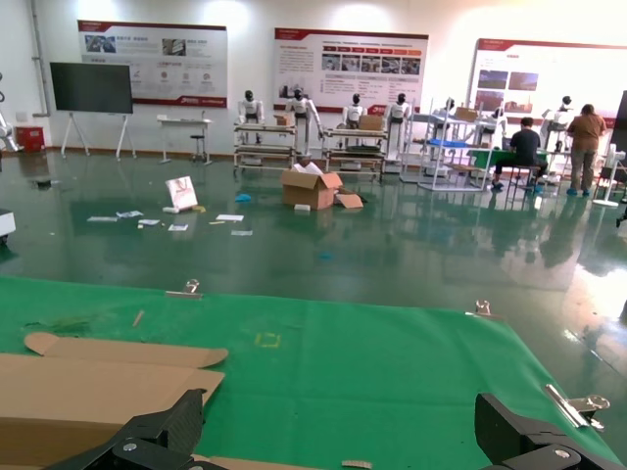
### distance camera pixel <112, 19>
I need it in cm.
I'd say 688.6 centimeters.

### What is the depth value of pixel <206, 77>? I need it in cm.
Pixel <206, 77> sits about 699.1 centimeters away.

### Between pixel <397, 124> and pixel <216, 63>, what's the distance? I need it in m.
Roughly 3.443 meters.

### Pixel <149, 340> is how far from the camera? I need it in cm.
About 61.5 centimeters.

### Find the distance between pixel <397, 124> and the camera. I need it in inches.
256.2 inches, roughly.

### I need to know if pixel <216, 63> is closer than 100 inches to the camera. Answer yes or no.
No

